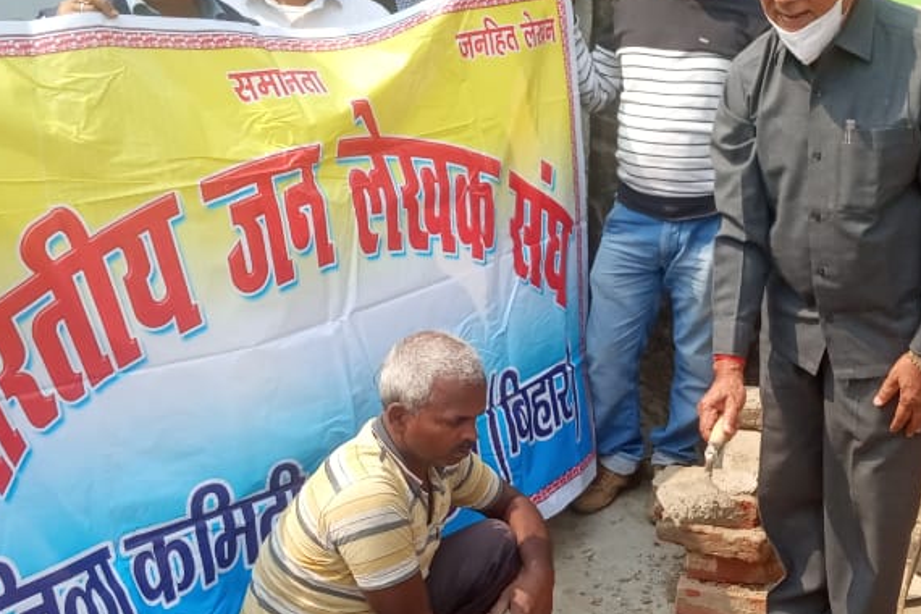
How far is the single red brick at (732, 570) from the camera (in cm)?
408.6
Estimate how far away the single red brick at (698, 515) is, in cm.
403.1
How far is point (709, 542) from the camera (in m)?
4.027
